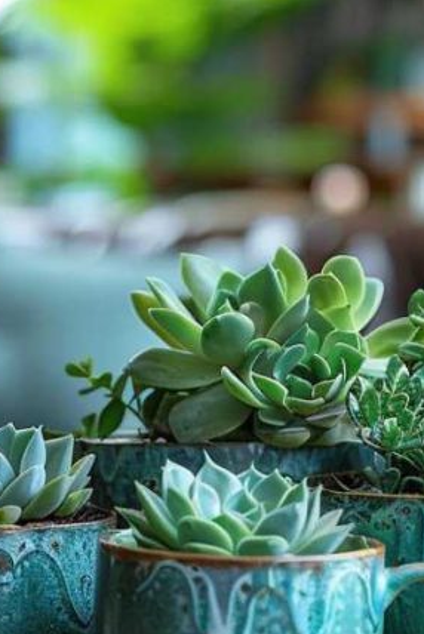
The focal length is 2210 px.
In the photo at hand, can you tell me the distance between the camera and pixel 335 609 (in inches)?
38.6

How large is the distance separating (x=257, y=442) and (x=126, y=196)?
4.82 m

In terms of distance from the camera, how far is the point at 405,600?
1063 millimetres

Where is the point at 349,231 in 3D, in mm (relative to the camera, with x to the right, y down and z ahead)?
(200, -124, 3205)

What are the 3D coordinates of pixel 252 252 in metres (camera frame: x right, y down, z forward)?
(0.06, -0.09, 3.23)

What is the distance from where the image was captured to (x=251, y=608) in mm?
972

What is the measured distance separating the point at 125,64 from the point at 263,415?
5.11 m

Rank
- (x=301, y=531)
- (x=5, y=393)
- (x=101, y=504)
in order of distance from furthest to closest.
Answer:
(x=5, y=393), (x=101, y=504), (x=301, y=531)

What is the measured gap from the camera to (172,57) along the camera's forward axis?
6.20 m

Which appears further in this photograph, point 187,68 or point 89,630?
point 187,68

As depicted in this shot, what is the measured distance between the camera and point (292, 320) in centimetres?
116

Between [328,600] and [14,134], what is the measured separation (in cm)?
548

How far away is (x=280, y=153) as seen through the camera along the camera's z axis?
20.0 ft

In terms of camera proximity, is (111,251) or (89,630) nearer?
(89,630)

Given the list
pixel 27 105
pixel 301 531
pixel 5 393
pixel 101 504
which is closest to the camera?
pixel 301 531

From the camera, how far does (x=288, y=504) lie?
3.35 feet

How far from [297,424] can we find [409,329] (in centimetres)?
9

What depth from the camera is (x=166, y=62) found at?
6283 millimetres

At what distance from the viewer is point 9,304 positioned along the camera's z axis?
3.30 m

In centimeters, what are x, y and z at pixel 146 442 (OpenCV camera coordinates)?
(-4, 7, 119)

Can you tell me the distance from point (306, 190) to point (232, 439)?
17.0 feet

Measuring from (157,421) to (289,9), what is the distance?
5098mm
